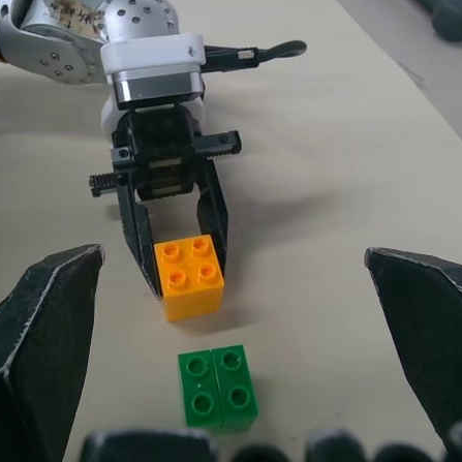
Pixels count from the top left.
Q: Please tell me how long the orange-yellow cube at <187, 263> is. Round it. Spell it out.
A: four centimetres
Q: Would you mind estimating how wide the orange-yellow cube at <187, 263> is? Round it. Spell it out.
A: three centimetres
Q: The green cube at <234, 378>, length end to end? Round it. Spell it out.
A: four centimetres
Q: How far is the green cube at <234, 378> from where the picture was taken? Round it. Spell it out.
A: eighteen centimetres
